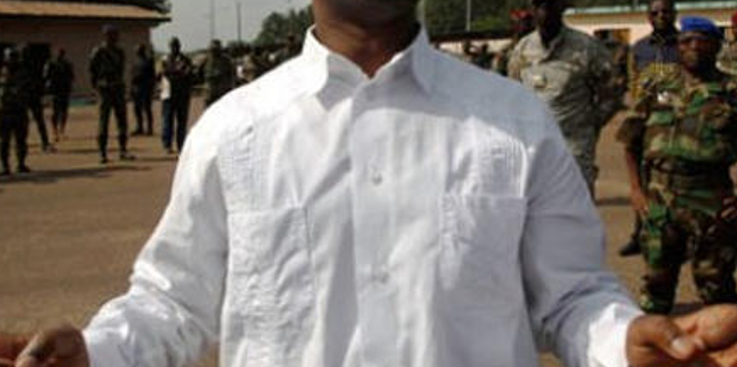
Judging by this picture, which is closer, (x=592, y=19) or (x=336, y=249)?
(x=336, y=249)

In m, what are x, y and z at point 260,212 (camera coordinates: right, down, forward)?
(-0.22, 0.06, 1.60)

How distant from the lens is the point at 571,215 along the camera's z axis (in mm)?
1632

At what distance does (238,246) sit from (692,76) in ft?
12.8

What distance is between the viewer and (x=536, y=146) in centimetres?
162

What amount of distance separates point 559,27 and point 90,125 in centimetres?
1690

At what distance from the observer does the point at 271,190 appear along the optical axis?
5.24 ft

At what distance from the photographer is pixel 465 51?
29.4 metres

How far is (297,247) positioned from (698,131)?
3.61 m

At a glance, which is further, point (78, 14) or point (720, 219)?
point (78, 14)

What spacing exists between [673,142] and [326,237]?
141 inches

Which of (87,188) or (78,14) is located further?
(78,14)

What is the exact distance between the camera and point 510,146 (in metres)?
1.60

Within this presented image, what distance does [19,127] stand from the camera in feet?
39.4

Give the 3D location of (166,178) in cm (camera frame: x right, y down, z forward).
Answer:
(-293, -8, 1139)

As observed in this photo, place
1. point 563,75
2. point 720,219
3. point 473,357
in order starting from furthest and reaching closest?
point 563,75 > point 720,219 > point 473,357

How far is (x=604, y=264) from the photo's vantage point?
1713 mm

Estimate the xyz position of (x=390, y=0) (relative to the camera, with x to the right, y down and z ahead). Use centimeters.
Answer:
(4, -37, 156)

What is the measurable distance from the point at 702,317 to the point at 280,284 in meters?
0.79

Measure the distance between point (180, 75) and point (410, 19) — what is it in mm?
12434

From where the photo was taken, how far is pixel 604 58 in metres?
5.98

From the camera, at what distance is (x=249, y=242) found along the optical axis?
5.25ft

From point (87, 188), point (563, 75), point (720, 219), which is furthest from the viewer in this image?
point (87, 188)
